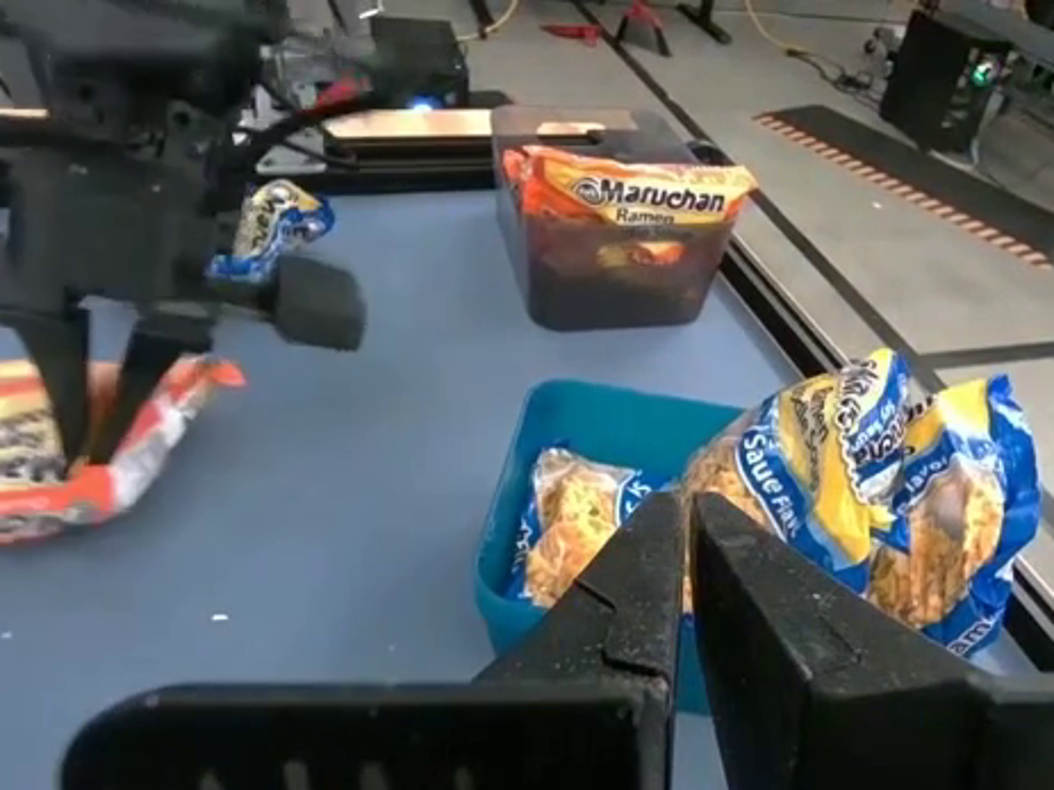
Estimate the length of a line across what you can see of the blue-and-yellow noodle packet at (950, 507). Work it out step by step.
Real size ≈ 5.1 cm
Opposite edges: (896, 495), (1034, 528)
Size in the image = √((1034 − 896)² + (528 − 495)²) = 142 px
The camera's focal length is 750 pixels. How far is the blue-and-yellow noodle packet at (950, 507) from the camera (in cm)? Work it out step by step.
Depth = focal length × real size ÷ size in the image = 750 × 5.1 ÷ 142 = 26.9 cm
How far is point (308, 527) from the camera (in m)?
0.345
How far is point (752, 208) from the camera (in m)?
2.520
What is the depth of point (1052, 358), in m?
2.043
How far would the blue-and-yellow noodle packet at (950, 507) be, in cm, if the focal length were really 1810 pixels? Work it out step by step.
Depth = focal length × real size ÷ size in the image = 1810 × 5.1 ÷ 142 = 65.0 cm
